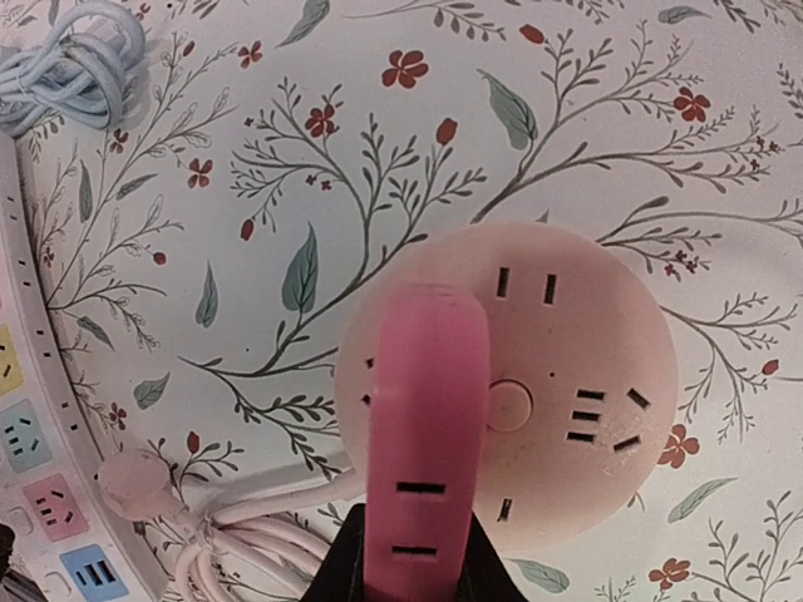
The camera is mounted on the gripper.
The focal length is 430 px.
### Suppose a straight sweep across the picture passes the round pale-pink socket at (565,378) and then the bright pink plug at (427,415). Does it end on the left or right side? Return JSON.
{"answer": "left"}

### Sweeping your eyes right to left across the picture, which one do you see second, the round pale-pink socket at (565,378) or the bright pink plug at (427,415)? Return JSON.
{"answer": "the bright pink plug"}

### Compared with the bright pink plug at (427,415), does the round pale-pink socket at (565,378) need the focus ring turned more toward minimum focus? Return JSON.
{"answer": "no"}

